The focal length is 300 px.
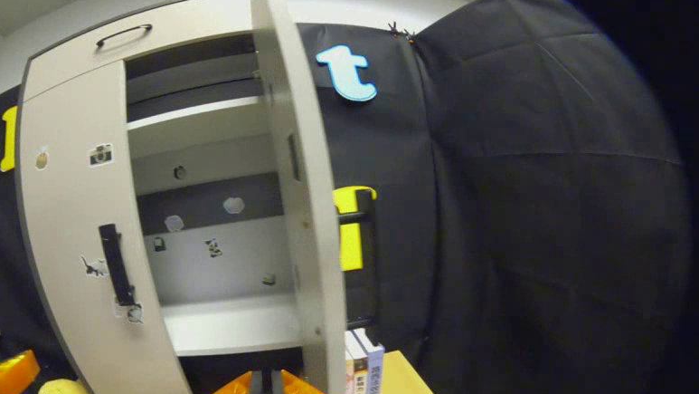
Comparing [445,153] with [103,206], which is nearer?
[103,206]

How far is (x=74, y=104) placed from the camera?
0.312 meters

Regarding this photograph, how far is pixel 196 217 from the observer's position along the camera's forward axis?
0.644 m

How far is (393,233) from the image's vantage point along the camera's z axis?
0.922 metres

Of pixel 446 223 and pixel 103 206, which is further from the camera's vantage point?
pixel 446 223

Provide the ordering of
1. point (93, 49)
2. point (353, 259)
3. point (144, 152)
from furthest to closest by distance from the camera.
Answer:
1. point (353, 259)
2. point (144, 152)
3. point (93, 49)

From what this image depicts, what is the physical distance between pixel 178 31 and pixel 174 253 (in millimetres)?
600

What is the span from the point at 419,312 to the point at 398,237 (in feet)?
1.108

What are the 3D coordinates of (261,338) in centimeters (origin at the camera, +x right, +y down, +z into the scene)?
(-14.6, 28.7, 44.3)

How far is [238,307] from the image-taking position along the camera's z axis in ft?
1.917

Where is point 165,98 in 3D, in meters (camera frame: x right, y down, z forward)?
(-0.460, -0.328, 0.625)

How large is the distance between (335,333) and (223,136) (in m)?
0.601

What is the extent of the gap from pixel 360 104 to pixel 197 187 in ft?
1.849

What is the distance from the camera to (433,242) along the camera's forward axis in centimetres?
98.2

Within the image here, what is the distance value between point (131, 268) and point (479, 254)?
1.008 metres

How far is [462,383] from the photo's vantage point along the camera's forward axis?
882 mm

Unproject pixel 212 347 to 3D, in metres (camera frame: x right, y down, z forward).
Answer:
(-0.229, 0.299, 0.400)

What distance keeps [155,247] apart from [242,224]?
24.5cm

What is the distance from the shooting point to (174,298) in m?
0.617

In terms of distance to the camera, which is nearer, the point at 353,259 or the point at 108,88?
the point at 108,88

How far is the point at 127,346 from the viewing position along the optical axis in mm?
332

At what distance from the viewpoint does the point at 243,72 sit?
0.629 metres

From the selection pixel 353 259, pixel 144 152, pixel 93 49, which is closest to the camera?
pixel 93 49
